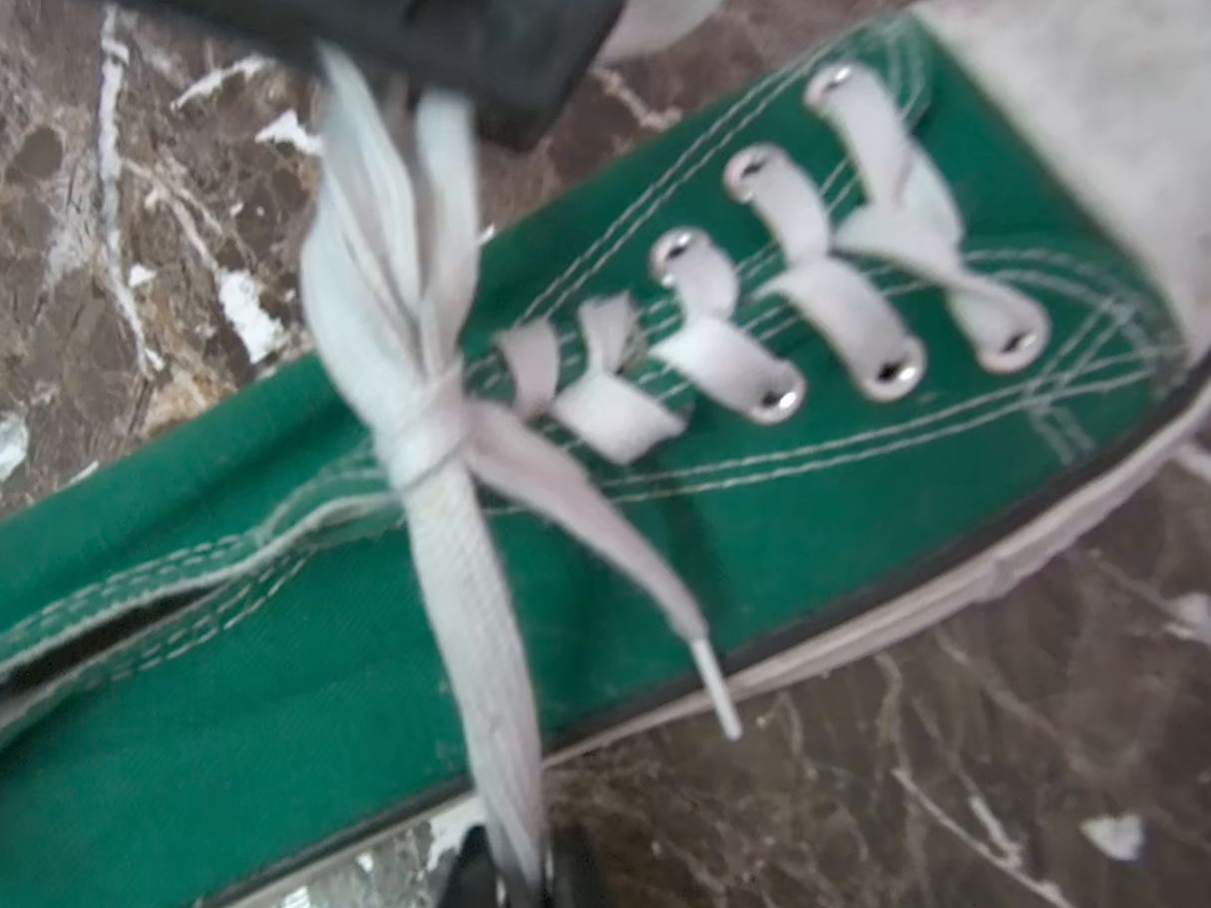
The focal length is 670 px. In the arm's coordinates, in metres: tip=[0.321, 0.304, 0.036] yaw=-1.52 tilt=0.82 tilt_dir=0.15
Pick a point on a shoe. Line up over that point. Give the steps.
Shoe: pixel (869, 330)
Spot straight below the gripper: (516, 863)
Gap right in the image ~ 0.053 m
Gap up in the image ~ 0.067 m
Image right, in the arm's axes = (cos(yaw), sin(yaw)) = (cos(-1.52), sin(-1.52)) = (0.051, -0.999)
Image up, in the arm's axes = (-sin(yaw), cos(yaw)) = (0.999, 0.051)
Move = gap right * image right + gap up * image up = 0.053 * (0.051, -0.999) + 0.067 * (0.999, 0.051) = (0.070, -0.050) m
New position = tip + move = (0.321, 0.304) + (0.070, -0.050) = (0.391, 0.254) m
Distance to move = sqrt(0.070**2 + (-0.050)**2) = 0.086 m
Lined up to begin with (within 0.02 m)? 0.086 >= 0.02, so no
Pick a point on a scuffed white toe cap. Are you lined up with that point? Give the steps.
Scuffed white toe cap: pixel (1141, 56)
Spot straight below the gripper: (516, 863)
Gap right in the image ~ 0.098 m
Gap up in the image ~ 0.105 m
Image right, in the arm's axes = (cos(yaw), sin(yaw)) = (cos(-1.52), sin(-1.52)) = (0.051, -0.999)
Image up, in the arm's axes = (-sin(yaw), cos(yaw)) = (0.999, 0.051)
Move = gap right * image right + gap up * image up = 0.098 * (0.051, -0.999) + 0.105 * (0.999, 0.051) = (0.110, -0.093) m
New position = tip + move = (0.321, 0.304) + (0.110, -0.093) = (0.431, 0.211) m
Distance to move = sqrt(0.110**2 + (-0.093)**2) = 0.144 m
Lined up (within 0.02 m)? 0.144 >= 0.02, so no
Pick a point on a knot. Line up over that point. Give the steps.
Knot: pixel (410, 455)
Spot straight below the gripper: (516, 863)
Gap right in the image ~ -0.010 m
Gap up in the image ~ 0.047 m
Image right, in the arm's axes = (cos(yaw), sin(yaw)) = (cos(-1.52), sin(-1.52)) = (0.051, -0.999)
Image up, in the arm's axes = (-sin(yaw), cos(yaw)) = (0.999, 0.051)
Move = gap right * image right + gap up * image up = -0.010 * (0.051, -0.999) + 0.047 * (0.999, 0.051) = (0.046, 0.012) m
New position = tip + move = (0.321, 0.304) + (0.046, 0.012) = (0.367, 0.316) m
Distance to move = sqrt(0.046**2 + 0.012**2) = 0.048 m
Lined up to begin with (within 0.02 m)? 0.048 >= 0.02, so no
